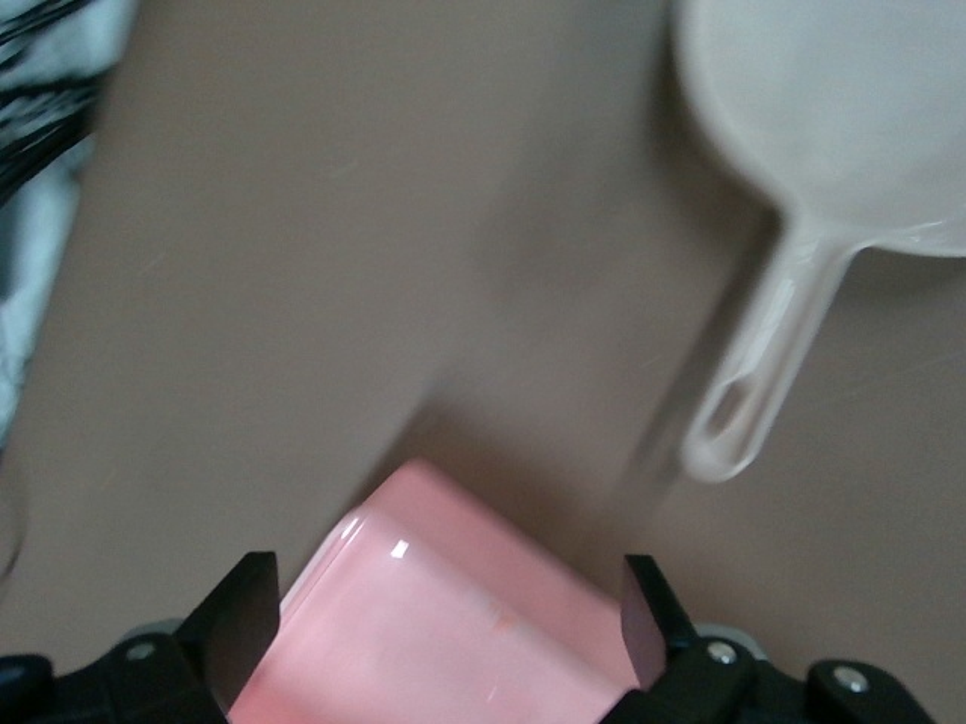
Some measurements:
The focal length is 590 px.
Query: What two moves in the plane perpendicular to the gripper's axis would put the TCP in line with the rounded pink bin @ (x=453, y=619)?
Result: Left by 1.4 cm, down by 13.4 cm.
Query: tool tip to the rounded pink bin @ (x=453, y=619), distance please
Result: 26.8 cm.
